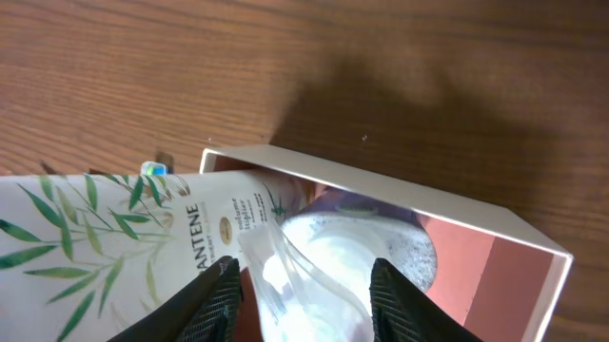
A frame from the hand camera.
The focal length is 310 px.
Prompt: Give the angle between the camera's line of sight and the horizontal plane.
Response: 71 degrees

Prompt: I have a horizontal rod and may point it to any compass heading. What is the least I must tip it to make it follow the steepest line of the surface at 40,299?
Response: 79 degrees

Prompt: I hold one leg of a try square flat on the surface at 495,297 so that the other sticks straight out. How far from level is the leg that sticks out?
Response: 2 degrees

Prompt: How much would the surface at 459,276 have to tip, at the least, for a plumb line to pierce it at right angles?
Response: 1 degree

